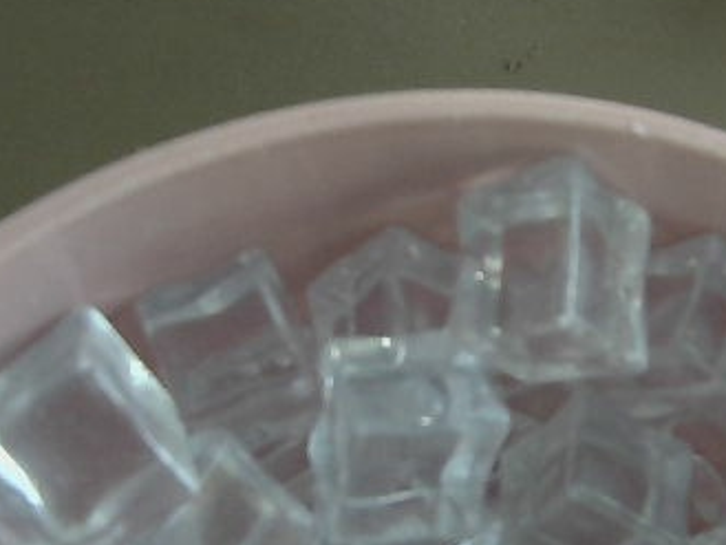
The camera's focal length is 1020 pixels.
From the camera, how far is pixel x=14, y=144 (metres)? approx. 0.216 metres
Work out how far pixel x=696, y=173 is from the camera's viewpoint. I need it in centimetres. approx. 12.9 centimetres
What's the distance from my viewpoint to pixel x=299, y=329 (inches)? approx. 5.7 inches
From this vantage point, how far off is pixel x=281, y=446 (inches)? approx. 6.0 inches
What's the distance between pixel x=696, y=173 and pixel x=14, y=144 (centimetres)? approx. 14.3 centimetres
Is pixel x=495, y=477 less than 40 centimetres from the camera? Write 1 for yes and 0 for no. 1
